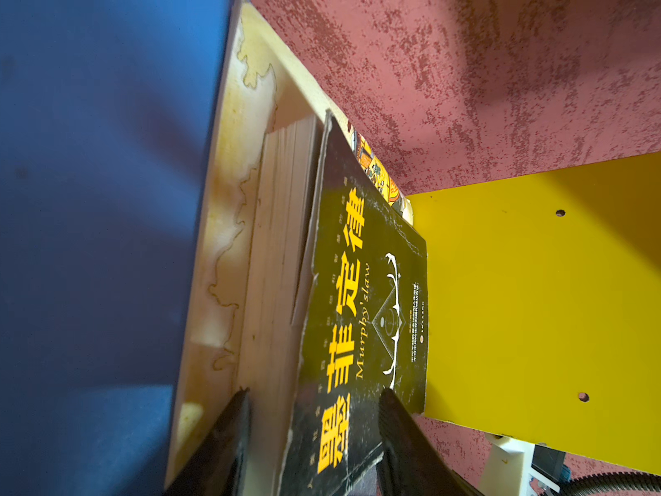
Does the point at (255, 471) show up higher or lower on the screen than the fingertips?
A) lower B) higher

A

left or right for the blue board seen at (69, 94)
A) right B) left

B

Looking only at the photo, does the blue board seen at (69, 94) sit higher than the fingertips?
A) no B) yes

B

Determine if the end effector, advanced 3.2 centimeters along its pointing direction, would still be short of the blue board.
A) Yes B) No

B

